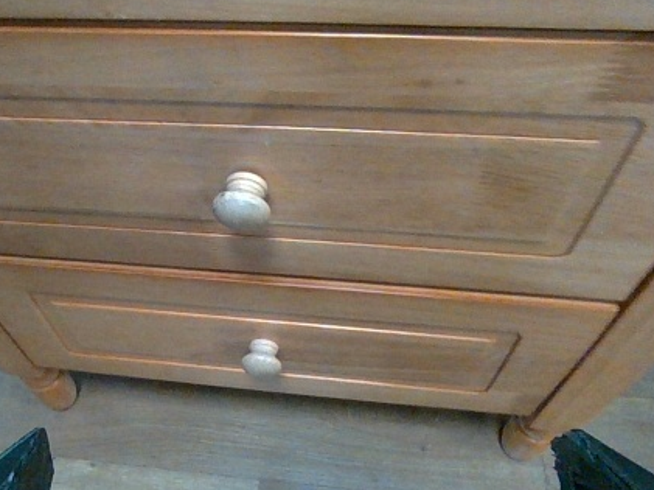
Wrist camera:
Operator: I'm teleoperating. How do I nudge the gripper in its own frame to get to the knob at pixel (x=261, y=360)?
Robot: 0.3 cm right, 14.8 cm down and 23.5 cm forward
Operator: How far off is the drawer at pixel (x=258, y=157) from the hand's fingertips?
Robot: 17.8 cm
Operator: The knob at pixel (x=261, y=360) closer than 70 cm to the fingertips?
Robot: yes
